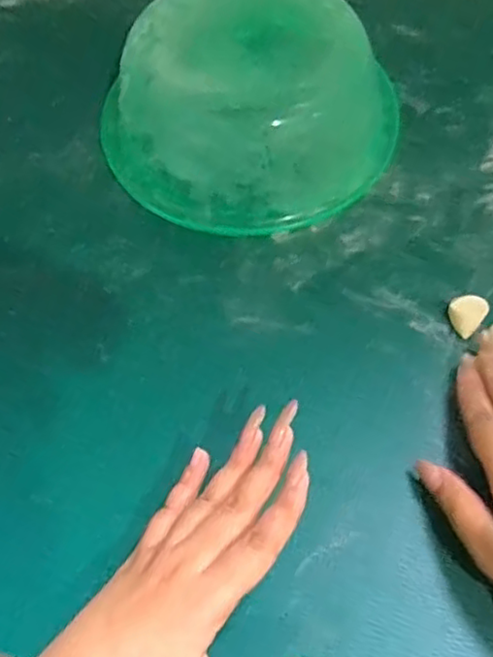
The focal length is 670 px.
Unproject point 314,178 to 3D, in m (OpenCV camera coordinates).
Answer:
(0.050, -0.110, 0.491)

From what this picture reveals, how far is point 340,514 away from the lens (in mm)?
386

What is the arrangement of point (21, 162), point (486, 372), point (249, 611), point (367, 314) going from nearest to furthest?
point (249, 611), point (486, 372), point (367, 314), point (21, 162)

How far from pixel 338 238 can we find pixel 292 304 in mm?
64

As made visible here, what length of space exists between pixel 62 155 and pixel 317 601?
376 mm

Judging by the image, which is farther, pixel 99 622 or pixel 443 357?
pixel 443 357

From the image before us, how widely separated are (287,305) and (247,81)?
15.5 cm

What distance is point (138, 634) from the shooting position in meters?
0.30

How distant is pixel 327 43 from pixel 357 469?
291 millimetres

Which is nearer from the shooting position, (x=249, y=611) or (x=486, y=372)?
(x=249, y=611)

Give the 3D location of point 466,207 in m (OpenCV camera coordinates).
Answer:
(0.161, -0.088, 0.487)

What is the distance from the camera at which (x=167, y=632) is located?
0.30 metres

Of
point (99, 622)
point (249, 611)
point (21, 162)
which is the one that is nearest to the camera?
point (99, 622)

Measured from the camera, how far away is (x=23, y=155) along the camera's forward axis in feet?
1.74

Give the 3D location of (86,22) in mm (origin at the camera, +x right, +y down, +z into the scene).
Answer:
(-139, -266, 591)

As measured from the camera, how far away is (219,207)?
476 millimetres

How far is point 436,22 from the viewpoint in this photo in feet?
1.92

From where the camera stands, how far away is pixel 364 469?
0.40 m

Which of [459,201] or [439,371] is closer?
[439,371]

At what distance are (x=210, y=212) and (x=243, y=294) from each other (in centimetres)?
6.8

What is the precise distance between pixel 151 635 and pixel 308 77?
362mm

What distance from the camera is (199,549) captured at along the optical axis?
1.070 ft

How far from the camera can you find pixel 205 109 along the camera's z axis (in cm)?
45.0
